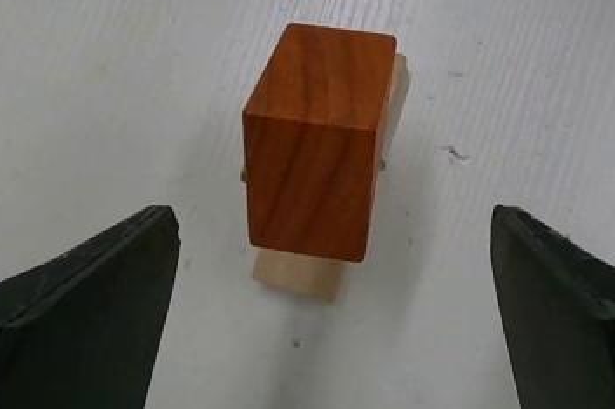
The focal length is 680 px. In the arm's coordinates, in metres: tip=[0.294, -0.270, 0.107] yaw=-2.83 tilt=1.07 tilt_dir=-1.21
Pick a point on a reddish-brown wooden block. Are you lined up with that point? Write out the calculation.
Reddish-brown wooden block: pixel (312, 117)
Where the gripper would land if lowered vertically: (335, 226)
Gap right in the image ≈ -0.001 m
Gap up in the image ≈ 0.021 m
Image right, in the arm's axes = (cos(yaw), sin(yaw)) = (cos(-2.83), sin(-2.83)) = (-0.952, -0.307)
Image up, in the arm's axes = (-sin(yaw), cos(yaw)) = (0.307, -0.952)
Move = gap right × image right + gap up × image up = -0.001 × (-0.952, -0.307) + 0.021 × (0.307, -0.952) = (0.007, -0.020) m
Goal = tip + move = (0.294, -0.270) + (0.007, -0.020) = (0.301, -0.290) m
Length of the move = √(0.007² + (-0.020)²) = 0.021 m
Lined up (within 0.02 m)? 0.021 ≥ 0.02, so no
